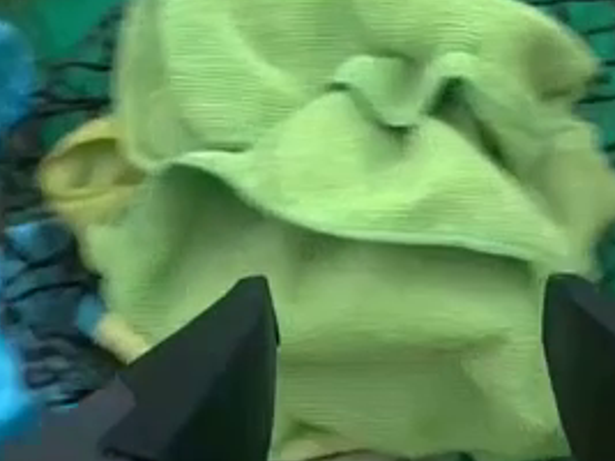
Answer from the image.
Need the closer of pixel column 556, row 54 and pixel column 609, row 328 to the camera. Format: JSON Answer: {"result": "pixel column 609, row 328"}
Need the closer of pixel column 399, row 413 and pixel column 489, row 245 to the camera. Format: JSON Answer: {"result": "pixel column 489, row 245"}
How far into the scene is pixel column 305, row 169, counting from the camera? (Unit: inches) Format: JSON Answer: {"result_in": 8.9}
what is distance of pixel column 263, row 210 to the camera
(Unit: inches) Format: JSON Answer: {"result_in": 8.3}
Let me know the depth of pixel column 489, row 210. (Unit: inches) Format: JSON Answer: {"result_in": 8.3}
